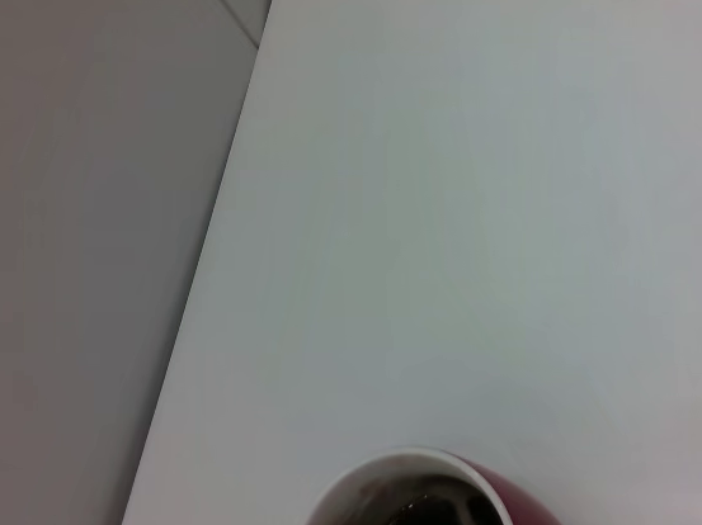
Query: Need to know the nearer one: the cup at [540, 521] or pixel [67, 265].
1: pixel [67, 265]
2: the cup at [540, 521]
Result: 2
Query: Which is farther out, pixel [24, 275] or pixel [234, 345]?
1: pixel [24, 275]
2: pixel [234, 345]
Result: 2
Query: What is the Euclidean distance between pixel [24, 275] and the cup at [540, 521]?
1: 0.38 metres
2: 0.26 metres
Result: 2
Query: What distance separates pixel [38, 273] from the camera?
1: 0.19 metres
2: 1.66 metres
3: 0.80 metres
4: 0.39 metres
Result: 4
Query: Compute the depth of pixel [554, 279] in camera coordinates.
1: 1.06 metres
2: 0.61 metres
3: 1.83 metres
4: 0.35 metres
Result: 4
